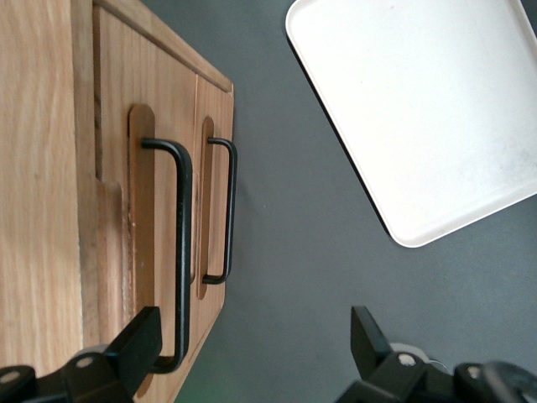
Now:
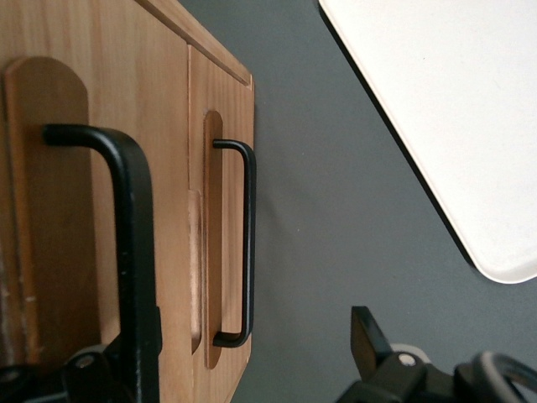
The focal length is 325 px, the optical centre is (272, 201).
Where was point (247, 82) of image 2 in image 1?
[229, 90]
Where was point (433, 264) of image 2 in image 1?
[362, 234]
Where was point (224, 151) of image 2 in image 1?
[214, 145]
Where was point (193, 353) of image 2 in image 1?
[192, 282]
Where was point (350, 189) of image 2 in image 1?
[304, 176]
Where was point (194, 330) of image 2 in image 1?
[192, 267]
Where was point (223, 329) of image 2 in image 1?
[208, 273]
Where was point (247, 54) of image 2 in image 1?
[229, 67]
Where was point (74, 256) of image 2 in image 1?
[147, 207]
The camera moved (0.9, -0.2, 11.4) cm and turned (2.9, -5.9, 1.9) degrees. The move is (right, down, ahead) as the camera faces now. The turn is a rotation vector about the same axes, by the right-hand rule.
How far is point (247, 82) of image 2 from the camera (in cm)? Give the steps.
Same point in image 1: (229, 90)
Lens distortion: small
With the camera's turn undone = (229, 90) rotated by (-2.9, 5.9, -1.9) degrees = (260, 110)
Shift in y = 110 − 82 = 28 px
Pixels from centre = 110 − 201 = -91 px
Depth = (focal length × move down − pixels from centre × move ahead) ÷ shift = (325 × (-0.2) − (-91) × 11.4) ÷ 28 = (-65 − (-1037.4)) ÷ 28 = 972.4 ÷ 28 = 34.7 cm
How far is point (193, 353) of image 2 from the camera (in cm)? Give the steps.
Same point in image 1: (192, 282)
Lens distortion: small
With the camera's turn undone = (192, 282) rotated by (-2.9, 5.9, -1.9) degrees = (229, 300)
Shift in y = 300 − 353 = -53 px
Pixels from centre = 300 − 201 = 99 px
Depth = (focal length × move down − pixels from centre × move ahead) ÷ shift = (325 × (-0.2) − 99 × 11.4) ÷ (-53) = (-65 − 1128.6) ÷ (-53) = -1193.6 ÷ (-53) = 22.5 cm
